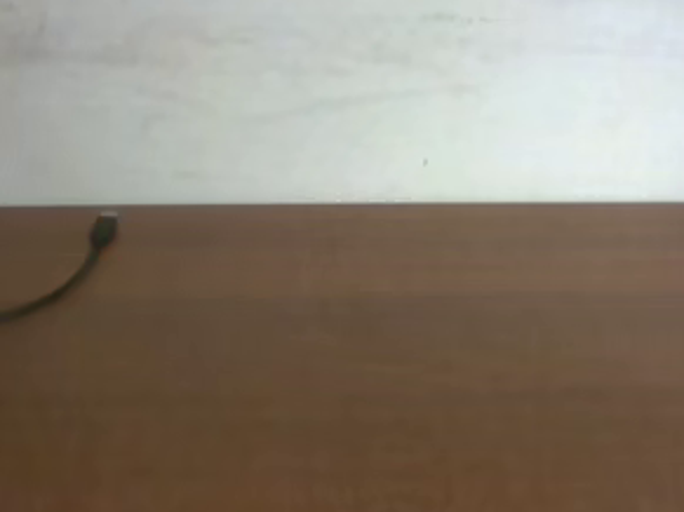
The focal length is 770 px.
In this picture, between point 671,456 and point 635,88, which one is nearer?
point 671,456

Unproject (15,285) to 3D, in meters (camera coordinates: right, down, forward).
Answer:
(-0.217, 0.019, 0.490)

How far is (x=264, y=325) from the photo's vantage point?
18.27 inches

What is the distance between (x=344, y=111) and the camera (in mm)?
604

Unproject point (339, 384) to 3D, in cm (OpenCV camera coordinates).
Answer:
(-0.2, 7.0, 41.4)

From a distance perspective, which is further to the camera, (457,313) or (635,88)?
(635,88)

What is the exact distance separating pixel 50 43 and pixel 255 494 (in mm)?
389

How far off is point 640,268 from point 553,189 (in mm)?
122

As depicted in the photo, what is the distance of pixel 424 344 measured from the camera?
0.455 meters

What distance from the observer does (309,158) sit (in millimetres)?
618

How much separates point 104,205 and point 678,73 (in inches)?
18.10

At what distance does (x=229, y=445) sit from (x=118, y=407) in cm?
6.5

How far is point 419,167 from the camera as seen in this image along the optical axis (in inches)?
24.84

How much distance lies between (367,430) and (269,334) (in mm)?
101

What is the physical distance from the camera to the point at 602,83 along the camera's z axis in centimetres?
61.5

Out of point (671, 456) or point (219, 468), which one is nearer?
point (219, 468)

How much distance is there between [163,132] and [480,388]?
1.073 feet

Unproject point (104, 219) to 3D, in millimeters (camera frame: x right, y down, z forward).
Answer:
(-184, -28, 580)

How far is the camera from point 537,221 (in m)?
0.619

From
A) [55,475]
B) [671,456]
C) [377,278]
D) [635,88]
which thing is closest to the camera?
[55,475]

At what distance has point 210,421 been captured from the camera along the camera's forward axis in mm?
378

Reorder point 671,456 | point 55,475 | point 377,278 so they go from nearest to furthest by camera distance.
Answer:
point 55,475 → point 671,456 → point 377,278

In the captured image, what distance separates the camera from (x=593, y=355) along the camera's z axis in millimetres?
451
